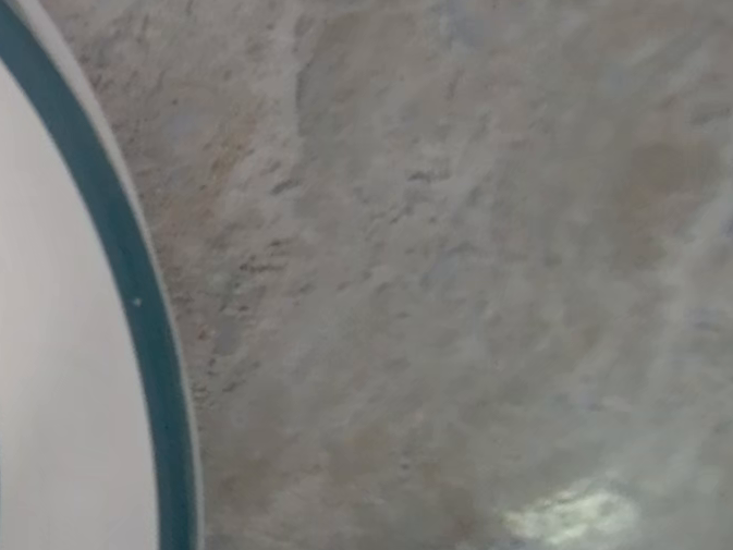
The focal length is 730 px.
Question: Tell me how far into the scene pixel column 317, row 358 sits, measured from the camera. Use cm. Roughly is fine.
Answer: approx. 11 centimetres

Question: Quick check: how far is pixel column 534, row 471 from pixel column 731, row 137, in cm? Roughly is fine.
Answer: approx. 4 centimetres

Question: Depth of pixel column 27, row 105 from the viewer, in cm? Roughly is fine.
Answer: approx. 9 centimetres

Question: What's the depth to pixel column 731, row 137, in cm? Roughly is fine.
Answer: approx. 11 centimetres

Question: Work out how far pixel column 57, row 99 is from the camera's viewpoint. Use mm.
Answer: approx. 86 millimetres

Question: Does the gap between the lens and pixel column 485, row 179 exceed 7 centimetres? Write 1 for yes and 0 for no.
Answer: 1

